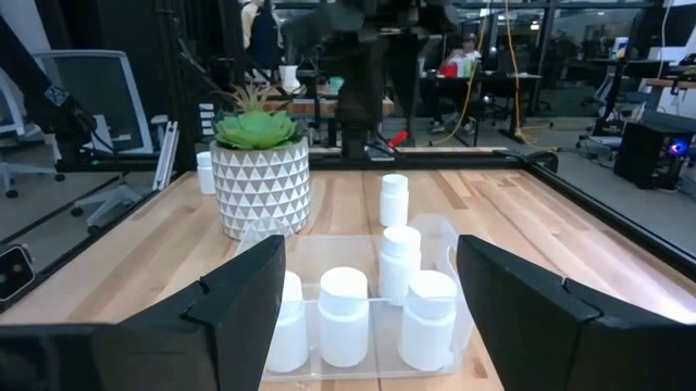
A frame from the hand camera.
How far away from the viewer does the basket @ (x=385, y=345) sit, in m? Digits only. 0.272
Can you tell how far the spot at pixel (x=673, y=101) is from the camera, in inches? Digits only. 114.7
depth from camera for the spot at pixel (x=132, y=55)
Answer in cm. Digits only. 221.8
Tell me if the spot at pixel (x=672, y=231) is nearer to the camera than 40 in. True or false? false
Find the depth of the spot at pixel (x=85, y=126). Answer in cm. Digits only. 74.2
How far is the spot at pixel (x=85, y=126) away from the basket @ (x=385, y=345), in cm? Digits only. 79.3
